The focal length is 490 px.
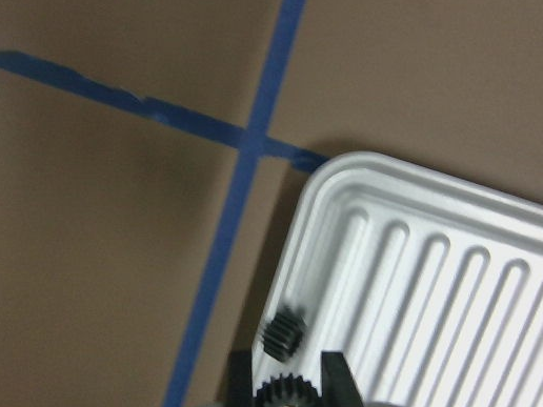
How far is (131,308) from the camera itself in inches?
9.50

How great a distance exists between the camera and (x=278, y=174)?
23.1cm

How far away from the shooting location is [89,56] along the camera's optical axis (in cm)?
22.1

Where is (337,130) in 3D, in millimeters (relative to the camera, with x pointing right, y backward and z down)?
(30, -229, -34)

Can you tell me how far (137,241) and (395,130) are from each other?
13.3cm

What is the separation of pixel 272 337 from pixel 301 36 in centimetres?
13.7

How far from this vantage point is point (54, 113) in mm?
225

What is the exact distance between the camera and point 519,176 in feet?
0.769

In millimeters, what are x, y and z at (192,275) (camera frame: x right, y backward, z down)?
(-39, -239, 35)

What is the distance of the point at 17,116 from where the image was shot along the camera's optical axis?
0.736ft

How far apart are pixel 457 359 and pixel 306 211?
0.353ft

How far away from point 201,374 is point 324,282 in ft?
0.259

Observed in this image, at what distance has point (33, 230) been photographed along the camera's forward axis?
0.234m

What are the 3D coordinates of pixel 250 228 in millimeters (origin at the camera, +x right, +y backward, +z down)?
(-10, -235, 12)

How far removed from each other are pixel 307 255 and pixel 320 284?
16 millimetres

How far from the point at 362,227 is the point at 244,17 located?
0.364 feet

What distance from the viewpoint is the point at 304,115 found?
22.7 centimetres

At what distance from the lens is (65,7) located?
0.711ft
